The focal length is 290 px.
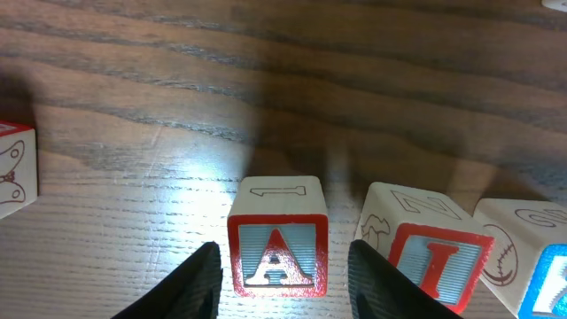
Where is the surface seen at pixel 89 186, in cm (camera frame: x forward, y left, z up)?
(11.3, 7.6, -1.1)

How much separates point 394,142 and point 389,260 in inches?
1.67

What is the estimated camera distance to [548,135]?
0.103 metres

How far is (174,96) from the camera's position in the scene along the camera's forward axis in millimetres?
102

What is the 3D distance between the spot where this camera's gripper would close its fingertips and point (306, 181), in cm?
3.0

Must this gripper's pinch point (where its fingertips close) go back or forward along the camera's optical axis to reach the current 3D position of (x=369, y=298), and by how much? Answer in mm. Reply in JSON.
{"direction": "back", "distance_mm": 23}

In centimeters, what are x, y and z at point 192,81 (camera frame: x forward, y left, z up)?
(10.0, 3.1, 2.7)

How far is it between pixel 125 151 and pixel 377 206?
0.095 metres

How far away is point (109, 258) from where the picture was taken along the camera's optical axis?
123 mm

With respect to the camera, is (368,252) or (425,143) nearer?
(368,252)

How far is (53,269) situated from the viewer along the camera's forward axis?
0.412 ft

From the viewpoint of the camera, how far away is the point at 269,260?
0.085 metres

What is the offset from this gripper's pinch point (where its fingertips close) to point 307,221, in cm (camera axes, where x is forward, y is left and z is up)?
(-1.3, -0.8, 1.7)

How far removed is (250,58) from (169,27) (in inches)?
1.13

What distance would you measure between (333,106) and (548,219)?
0.083 m

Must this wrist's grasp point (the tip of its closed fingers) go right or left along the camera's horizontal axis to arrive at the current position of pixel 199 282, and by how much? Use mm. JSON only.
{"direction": "left", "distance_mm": 21}

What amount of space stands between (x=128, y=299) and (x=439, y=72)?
15.8 centimetres

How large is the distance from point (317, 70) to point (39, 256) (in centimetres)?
14.0

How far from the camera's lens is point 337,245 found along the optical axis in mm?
118

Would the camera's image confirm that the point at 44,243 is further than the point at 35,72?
Yes

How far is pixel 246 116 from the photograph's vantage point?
0.340 feet

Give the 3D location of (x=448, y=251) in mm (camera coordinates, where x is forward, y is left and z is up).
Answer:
(84, -49, -27)

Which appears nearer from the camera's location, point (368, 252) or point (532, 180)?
point (368, 252)

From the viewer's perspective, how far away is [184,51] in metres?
0.098

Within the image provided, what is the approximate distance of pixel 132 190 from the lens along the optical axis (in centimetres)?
11.3
